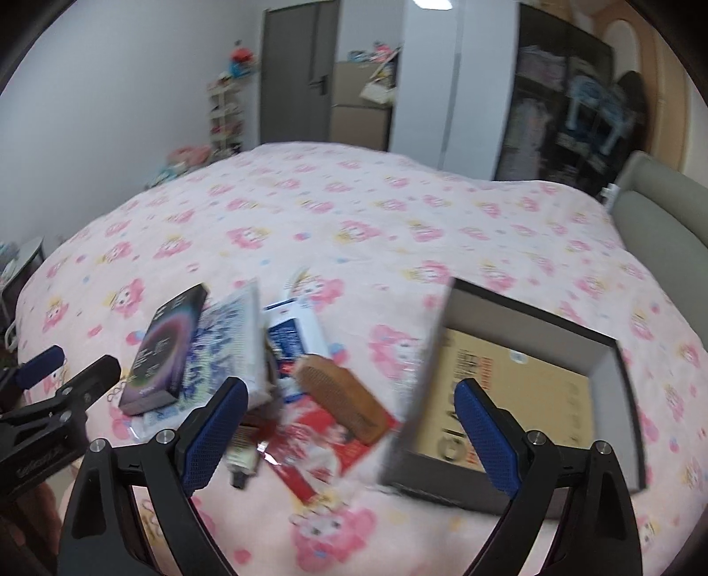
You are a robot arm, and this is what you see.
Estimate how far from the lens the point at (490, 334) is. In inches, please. Around 13.8in.
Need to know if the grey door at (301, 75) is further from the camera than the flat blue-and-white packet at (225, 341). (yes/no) Yes.
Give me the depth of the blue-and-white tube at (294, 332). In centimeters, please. Around 34.1cm.
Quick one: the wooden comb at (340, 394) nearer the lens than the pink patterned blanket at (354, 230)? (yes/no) Yes.
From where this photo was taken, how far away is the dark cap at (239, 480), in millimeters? Around 214mm.
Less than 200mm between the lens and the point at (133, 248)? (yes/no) No.
